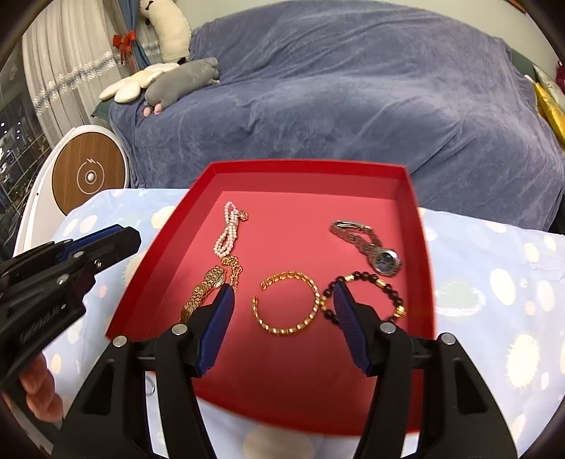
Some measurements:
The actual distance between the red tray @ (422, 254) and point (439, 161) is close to 57.6 centimeters.
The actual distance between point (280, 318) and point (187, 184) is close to 90.7 centimeters.
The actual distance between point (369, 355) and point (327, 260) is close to 14.1 centimeters.
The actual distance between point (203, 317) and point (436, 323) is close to 17.9 centimeters.
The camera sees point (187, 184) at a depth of 91.6 centimeters.
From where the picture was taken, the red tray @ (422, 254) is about 14.3 centimeters away.
